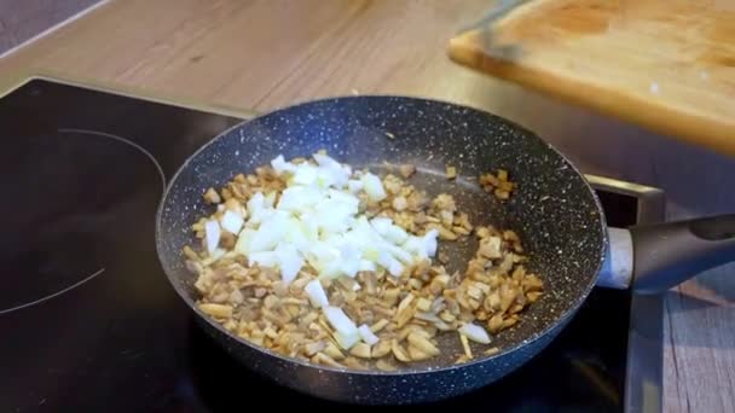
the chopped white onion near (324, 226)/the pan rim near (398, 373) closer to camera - The pan rim
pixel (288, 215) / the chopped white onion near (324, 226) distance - 0.03 m
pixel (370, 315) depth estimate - 0.70 m
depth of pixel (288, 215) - 0.76 m
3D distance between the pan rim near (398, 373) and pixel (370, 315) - 0.10 m
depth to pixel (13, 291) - 0.73 m
